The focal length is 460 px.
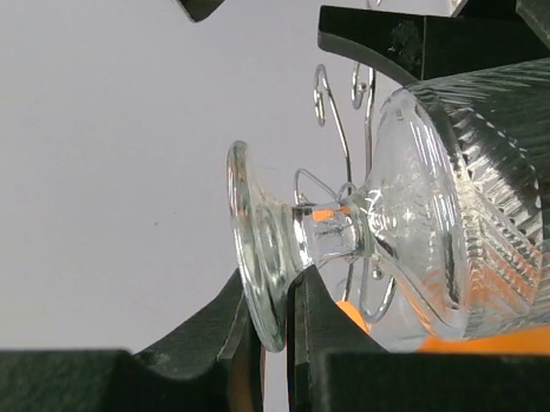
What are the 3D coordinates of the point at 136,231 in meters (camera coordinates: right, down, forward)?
(-0.201, 0.038, 0.685)

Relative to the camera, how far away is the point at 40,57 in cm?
71.0

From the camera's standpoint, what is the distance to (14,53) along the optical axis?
0.707 m

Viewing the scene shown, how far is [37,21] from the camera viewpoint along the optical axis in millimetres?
719

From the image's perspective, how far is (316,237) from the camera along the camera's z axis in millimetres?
117

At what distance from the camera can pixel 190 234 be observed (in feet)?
2.283

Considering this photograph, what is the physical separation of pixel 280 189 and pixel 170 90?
0.751ft

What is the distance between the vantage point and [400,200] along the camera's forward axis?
105 mm

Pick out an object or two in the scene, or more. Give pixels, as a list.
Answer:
- rack (333, 113)

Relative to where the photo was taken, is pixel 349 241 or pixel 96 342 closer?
pixel 349 241

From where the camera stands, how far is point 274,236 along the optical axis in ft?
0.364

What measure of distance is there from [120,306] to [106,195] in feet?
0.530

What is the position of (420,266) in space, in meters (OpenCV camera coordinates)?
(0.032, 0.013, 0.101)

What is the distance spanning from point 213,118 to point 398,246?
65.3 centimetres

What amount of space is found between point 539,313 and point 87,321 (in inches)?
25.91

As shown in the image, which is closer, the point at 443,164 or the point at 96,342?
the point at 443,164

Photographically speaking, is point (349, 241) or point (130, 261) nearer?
point (349, 241)

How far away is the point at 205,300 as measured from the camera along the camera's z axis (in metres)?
0.683
